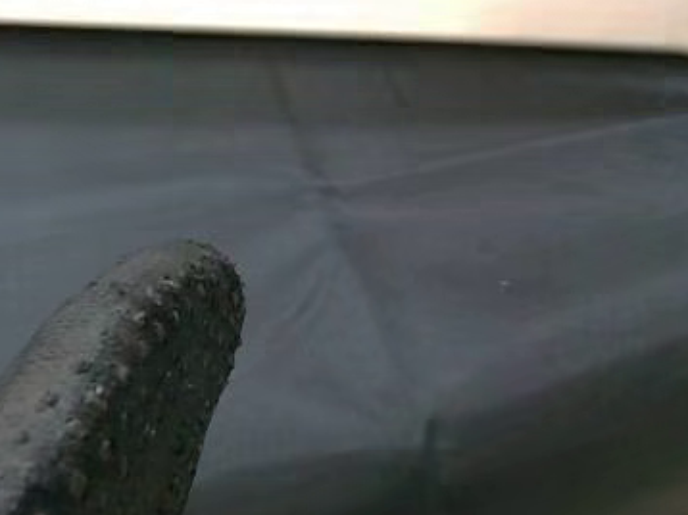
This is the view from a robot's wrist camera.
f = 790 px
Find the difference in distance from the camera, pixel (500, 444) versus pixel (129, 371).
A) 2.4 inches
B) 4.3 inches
B) 4.3 inches
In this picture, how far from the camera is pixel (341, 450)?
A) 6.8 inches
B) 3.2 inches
A) 6.8 inches
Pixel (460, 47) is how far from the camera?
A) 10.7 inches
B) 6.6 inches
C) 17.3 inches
A) 10.7 inches
